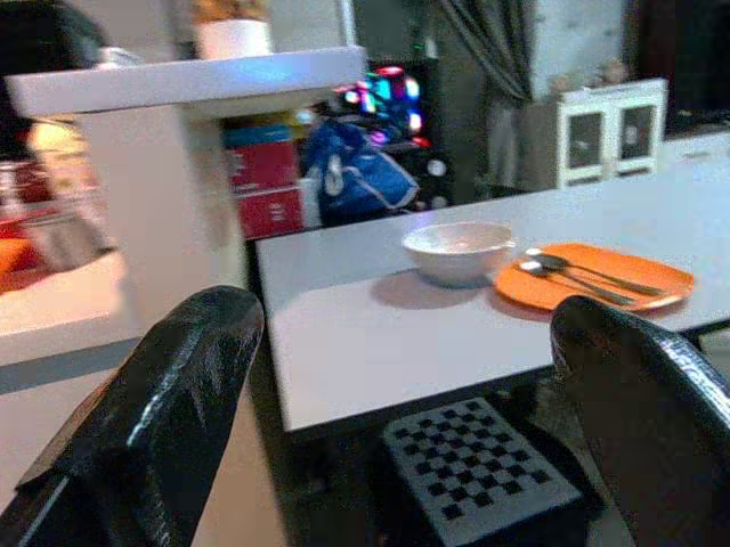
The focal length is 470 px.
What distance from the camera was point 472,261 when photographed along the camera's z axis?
1.892 ft

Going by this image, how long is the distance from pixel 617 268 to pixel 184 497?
63.7cm

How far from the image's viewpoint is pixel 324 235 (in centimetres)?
98.3

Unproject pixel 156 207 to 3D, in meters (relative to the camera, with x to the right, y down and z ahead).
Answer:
(-0.209, -0.064, 0.455)

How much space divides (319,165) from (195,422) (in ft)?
3.60

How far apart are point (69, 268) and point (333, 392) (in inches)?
19.83

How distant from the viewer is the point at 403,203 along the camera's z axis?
3.909 ft

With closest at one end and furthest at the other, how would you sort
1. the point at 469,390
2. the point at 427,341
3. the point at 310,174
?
the point at 469,390, the point at 427,341, the point at 310,174

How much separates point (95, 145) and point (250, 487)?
0.44 metres

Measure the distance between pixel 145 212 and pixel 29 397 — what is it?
0.804ft

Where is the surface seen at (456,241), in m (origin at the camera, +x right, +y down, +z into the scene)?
(0.131, -0.049, 0.698)

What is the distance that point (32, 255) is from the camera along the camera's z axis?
0.68m

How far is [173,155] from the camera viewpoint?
0.44 meters

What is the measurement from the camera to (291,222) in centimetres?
107.9

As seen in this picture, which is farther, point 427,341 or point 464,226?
point 464,226

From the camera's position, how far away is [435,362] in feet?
1.51

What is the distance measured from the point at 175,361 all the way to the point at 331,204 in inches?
42.72

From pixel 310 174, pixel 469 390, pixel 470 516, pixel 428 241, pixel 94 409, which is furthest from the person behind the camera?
pixel 310 174

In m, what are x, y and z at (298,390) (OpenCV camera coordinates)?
(-0.068, 0.112, 0.446)

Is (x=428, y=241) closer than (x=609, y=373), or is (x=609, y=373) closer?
(x=609, y=373)

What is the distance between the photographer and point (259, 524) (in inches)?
24.24

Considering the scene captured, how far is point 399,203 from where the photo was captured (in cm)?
118.7
